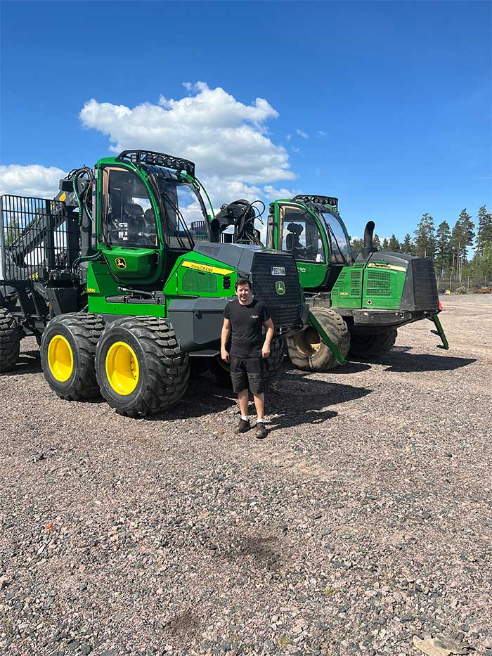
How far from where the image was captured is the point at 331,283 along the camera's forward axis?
10.7m

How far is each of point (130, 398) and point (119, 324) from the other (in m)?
0.91

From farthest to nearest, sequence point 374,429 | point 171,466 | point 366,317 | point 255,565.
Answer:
point 366,317
point 374,429
point 171,466
point 255,565

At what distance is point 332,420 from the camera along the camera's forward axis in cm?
632

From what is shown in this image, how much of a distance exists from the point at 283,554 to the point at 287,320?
370 cm

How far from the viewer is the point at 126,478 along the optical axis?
15.0 ft

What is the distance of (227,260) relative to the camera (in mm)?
6383

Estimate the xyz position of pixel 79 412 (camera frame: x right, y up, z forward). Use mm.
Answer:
(-2106, -1064, 6668)

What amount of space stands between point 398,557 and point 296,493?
108 centimetres

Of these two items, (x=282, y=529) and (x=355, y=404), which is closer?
(x=282, y=529)

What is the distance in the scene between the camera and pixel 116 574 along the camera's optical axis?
3180 millimetres

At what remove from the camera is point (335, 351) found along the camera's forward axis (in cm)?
821

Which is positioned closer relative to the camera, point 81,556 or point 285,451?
point 81,556

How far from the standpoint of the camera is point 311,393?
7.79 metres

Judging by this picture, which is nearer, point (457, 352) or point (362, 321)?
point (362, 321)

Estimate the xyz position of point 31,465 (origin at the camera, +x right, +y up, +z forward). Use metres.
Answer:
(-1.97, -1.27, 4.86)

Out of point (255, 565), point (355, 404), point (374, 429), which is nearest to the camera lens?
point (255, 565)

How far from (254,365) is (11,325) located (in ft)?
17.0

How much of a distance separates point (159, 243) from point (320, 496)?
409cm

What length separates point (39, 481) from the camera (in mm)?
4496

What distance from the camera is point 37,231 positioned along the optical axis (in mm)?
9469

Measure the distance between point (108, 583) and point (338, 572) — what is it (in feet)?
4.47

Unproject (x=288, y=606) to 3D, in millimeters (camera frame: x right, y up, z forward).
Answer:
(231, -1513, 2873)
